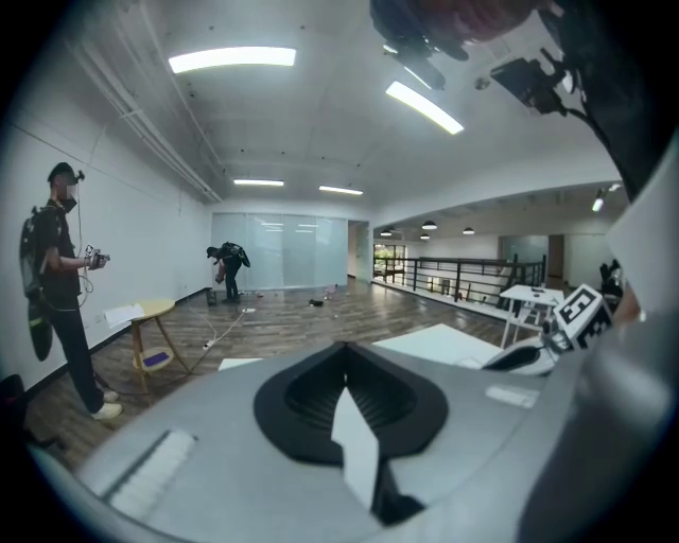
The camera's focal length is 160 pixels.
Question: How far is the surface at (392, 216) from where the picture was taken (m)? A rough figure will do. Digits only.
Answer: 4.64

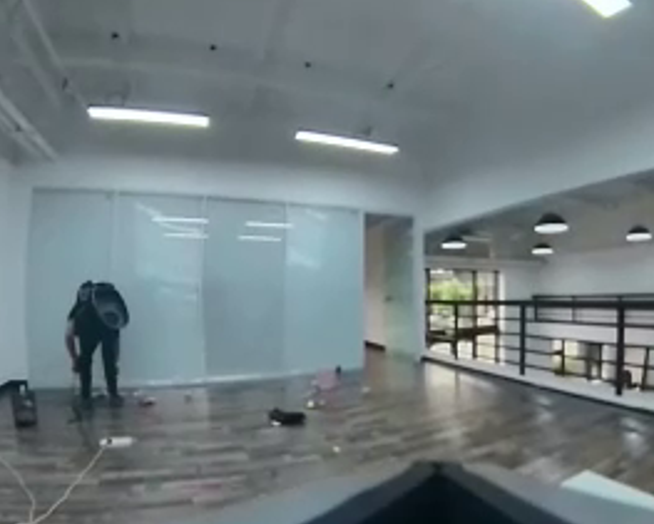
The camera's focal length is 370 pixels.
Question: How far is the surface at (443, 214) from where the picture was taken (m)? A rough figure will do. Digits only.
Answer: 5.09

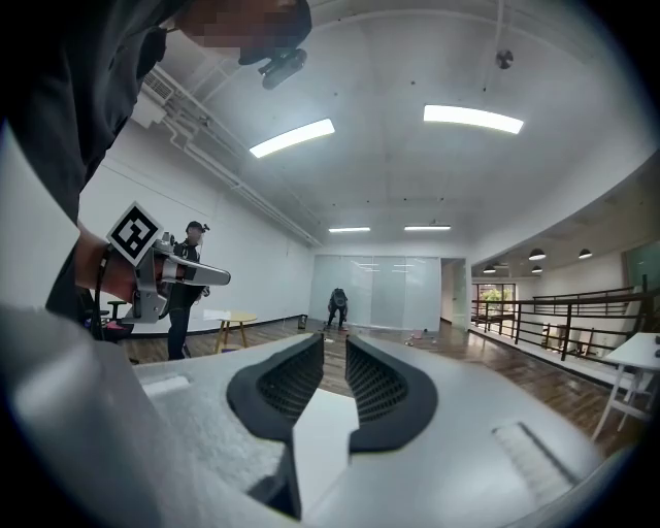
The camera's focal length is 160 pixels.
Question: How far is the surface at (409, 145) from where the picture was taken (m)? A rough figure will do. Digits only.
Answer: 2.24

